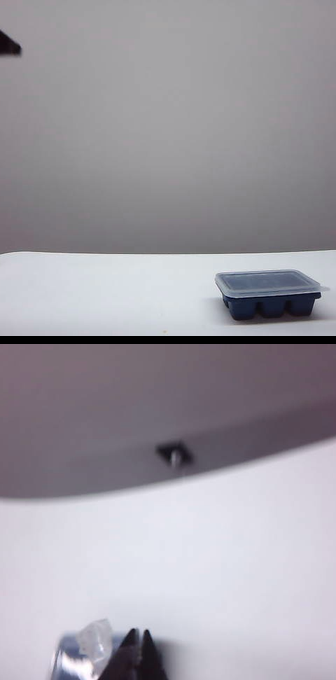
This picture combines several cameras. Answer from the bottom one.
The range from the camera to the small black fitting @ (174,453) is 908mm.
Looking through the camera, the spot at pixel (191,501) is about 366mm away.
In the depth comparison of the spot at pixel (205,541) and the spot at pixel (251,379), the closer one is the spot at pixel (205,541).
In camera coordinates, the spot at pixel (182,439) has a depth of 835mm.
The depth of the spot at pixel (109,613) is 352mm.
